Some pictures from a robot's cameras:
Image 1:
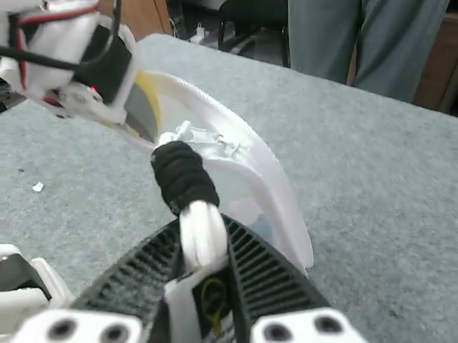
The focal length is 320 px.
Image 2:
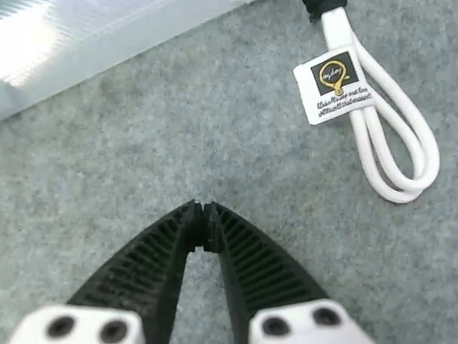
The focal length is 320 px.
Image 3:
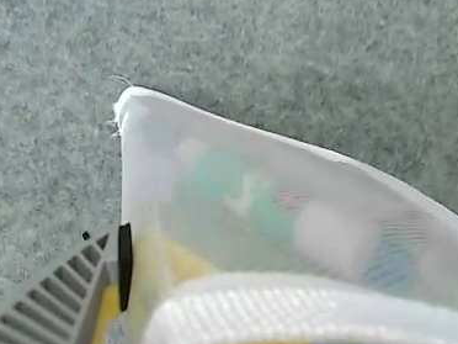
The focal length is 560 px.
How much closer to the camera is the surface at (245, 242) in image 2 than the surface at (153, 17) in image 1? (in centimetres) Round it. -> 174 centimetres
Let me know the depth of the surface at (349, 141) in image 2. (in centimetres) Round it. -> 16 centimetres
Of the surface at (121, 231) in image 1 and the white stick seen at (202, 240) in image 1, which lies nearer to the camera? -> the white stick seen at (202, 240) in image 1
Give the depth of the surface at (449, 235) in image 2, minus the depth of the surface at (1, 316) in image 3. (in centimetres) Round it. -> 6 centimetres
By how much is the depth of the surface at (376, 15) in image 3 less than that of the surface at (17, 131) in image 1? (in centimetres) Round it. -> 22 centimetres
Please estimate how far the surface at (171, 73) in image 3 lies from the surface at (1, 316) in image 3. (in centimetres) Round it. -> 20 centimetres
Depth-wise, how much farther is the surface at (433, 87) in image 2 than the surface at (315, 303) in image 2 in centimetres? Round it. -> 8 centimetres
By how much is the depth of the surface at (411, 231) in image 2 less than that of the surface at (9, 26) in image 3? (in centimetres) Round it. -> 10 centimetres
